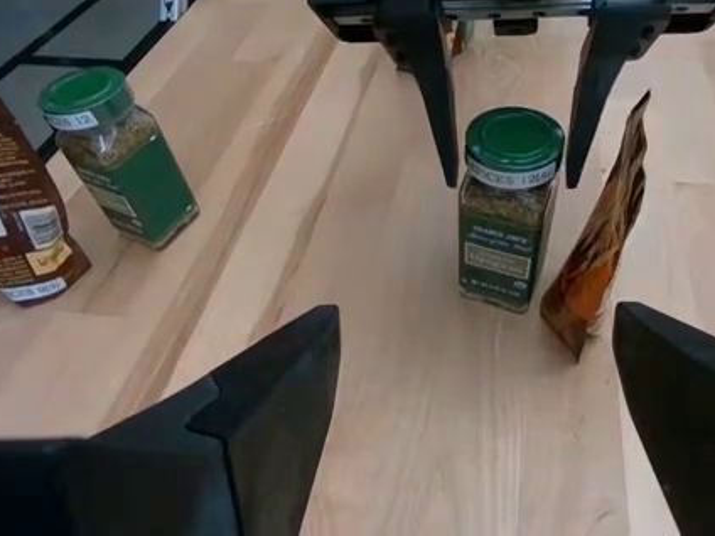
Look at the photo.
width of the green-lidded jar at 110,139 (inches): 2.1
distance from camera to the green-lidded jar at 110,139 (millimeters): 295
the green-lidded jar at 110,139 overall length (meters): 0.110
